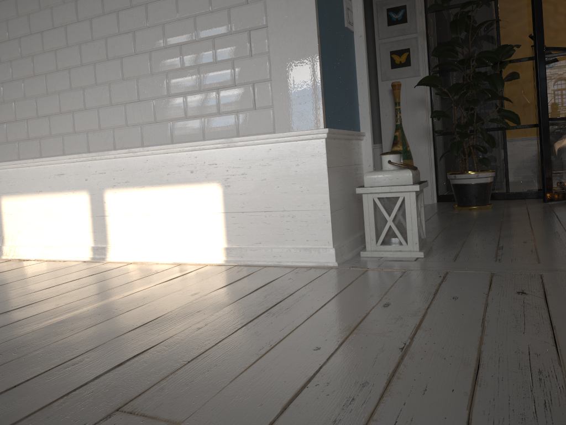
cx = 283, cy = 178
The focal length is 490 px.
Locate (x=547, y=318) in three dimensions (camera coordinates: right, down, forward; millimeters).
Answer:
(694, 366, 1284)

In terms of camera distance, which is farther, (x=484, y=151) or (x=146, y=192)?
(x=484, y=151)

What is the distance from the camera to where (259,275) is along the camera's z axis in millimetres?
2050

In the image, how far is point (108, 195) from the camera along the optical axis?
268 centimetres

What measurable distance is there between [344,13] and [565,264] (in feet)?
4.99

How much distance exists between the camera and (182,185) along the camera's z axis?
2461 mm

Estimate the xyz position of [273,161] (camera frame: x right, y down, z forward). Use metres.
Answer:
(-0.04, -0.08, 2.23)

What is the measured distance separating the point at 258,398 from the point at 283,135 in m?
1.37

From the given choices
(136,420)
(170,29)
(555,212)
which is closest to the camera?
(136,420)

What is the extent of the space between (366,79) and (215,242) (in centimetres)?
116

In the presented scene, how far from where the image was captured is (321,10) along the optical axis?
217 centimetres

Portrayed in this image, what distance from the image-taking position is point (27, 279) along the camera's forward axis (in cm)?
233

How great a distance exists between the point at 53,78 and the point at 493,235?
101 inches

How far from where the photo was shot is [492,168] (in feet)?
14.5

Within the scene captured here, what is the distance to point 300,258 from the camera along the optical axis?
219 centimetres

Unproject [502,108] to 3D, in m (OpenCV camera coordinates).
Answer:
(1.82, -0.58, 4.07)

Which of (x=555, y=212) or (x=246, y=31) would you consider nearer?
(x=246, y=31)

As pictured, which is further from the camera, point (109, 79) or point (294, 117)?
point (109, 79)

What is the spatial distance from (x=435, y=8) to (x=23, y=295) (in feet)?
11.3

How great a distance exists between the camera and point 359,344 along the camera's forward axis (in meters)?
1.20

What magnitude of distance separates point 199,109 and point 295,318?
1263mm

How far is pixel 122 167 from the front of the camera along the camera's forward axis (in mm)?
2622

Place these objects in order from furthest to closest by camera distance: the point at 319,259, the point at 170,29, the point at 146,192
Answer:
the point at 146,192 > the point at 170,29 > the point at 319,259
